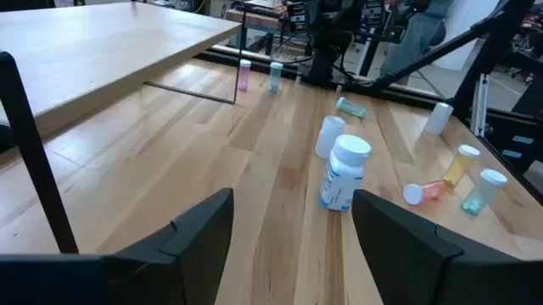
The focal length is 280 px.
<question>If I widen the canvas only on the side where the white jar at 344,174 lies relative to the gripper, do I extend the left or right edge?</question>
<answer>Right</answer>
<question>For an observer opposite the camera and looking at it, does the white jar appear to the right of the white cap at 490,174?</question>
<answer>Yes</answer>
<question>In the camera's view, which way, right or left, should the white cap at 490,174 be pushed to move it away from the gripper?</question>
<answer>Right</answer>
